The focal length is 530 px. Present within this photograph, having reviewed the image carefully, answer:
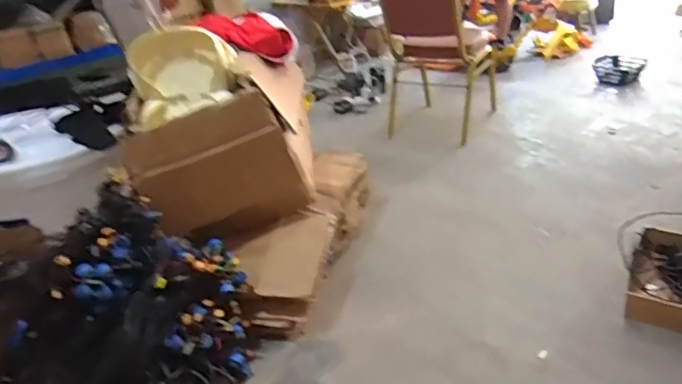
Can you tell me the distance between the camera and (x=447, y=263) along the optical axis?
5.703ft

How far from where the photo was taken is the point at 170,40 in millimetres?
1410

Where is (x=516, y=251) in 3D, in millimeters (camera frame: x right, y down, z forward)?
(580, 198, 1663)

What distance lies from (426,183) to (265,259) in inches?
45.04

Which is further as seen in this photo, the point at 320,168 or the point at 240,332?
the point at 320,168

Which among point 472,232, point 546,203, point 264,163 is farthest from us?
point 546,203

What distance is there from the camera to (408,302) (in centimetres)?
163.0

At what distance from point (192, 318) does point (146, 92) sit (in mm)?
610

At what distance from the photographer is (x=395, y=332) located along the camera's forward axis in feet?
4.923

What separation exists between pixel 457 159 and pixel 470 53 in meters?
0.492

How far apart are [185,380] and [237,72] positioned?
30.57 inches

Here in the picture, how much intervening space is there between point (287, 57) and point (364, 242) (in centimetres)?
67.3

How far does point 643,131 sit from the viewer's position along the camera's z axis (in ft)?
7.097

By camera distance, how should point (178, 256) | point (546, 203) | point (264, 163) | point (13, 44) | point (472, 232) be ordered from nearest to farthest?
point (178, 256)
point (264, 163)
point (472, 232)
point (546, 203)
point (13, 44)

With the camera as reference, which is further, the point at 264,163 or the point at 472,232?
the point at 472,232

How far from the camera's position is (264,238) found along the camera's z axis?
1549 mm

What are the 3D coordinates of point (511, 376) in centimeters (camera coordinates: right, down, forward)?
(41.4, 44.4, 122.7)

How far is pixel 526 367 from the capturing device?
4.112ft

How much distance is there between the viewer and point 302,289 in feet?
4.730

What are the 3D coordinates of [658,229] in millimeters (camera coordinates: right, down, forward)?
(1004, 120, 1520)

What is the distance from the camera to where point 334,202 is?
1.714 metres

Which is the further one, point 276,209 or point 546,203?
point 546,203

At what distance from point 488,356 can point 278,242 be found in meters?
0.646
